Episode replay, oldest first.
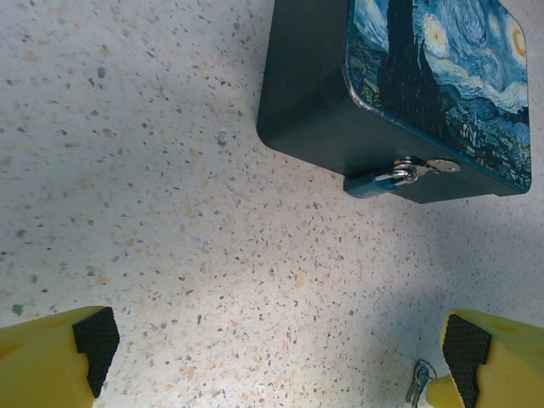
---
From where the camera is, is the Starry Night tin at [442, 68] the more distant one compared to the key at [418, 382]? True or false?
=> false
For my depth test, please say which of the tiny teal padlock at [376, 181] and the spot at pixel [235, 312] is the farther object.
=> Of the tiny teal padlock at [376, 181] and the spot at pixel [235, 312], the one farther from the camera is the tiny teal padlock at [376, 181].
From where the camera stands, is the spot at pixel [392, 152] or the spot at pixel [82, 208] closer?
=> Between the spot at pixel [82, 208] and the spot at pixel [392, 152], the nearer to the camera turns out to be the spot at pixel [82, 208].
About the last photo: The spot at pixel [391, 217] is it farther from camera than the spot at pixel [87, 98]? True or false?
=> true
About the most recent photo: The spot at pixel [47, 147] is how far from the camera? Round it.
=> The spot at pixel [47, 147] has a depth from the camera of 14 centimeters.
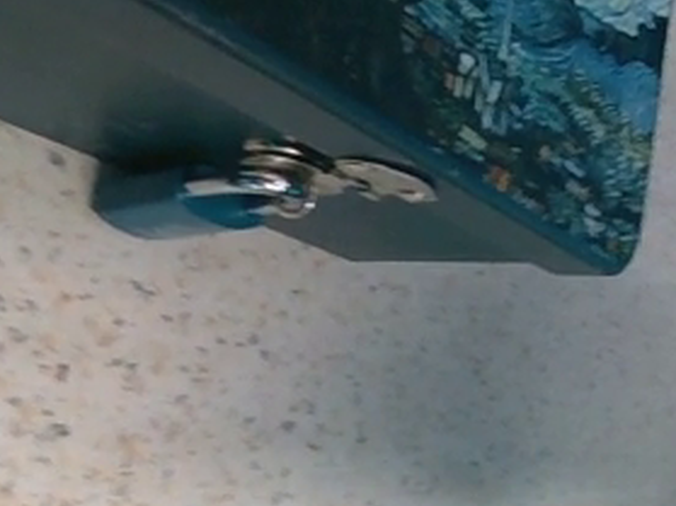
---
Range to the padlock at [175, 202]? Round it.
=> Judging by eye, the padlock at [175, 202] is 18 centimeters from the camera.
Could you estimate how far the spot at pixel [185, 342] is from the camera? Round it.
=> Measured from the camera, the spot at pixel [185, 342] is 21 centimeters away.
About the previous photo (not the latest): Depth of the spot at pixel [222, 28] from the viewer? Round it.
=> Relative to the camera, the spot at pixel [222, 28] sits at a depth of 19 centimeters.
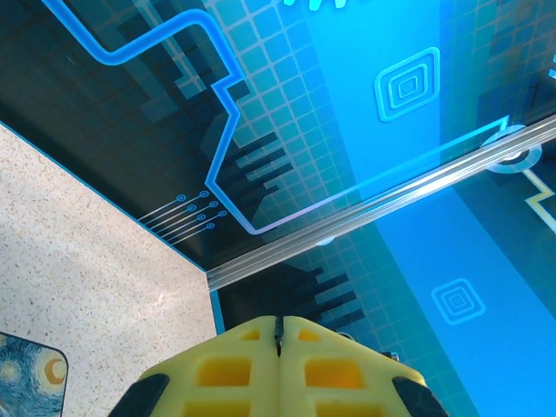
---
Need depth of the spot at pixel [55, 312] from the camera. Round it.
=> The estimated depth of the spot at pixel [55, 312] from the camera is 39 centimeters.
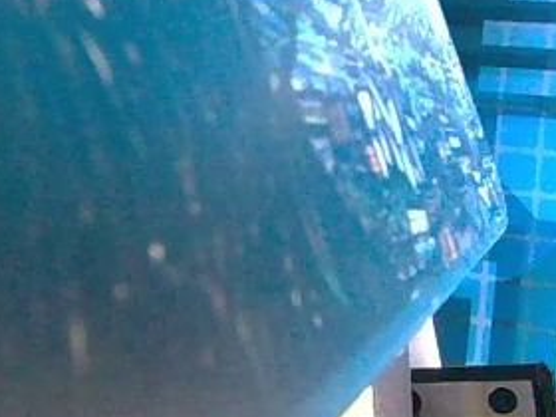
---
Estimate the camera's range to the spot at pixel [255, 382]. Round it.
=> In camera coordinates, the spot at pixel [255, 382] has a depth of 6 centimeters.
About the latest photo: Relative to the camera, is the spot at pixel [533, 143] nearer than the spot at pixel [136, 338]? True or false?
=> false
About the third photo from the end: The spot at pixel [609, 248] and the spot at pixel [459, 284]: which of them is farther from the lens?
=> Between the spot at pixel [609, 248] and the spot at pixel [459, 284], the one lying at greater depth is the spot at pixel [459, 284].
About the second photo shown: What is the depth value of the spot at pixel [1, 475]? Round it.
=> The estimated depth of the spot at pixel [1, 475] from the camera is 17 centimeters.
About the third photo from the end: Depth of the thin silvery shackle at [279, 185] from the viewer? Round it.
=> The thin silvery shackle at [279, 185] has a depth from the camera of 17 centimeters.
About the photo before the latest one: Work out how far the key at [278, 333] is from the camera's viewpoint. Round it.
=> The z-distance from the camera to the key at [278, 333] is 8 centimeters.
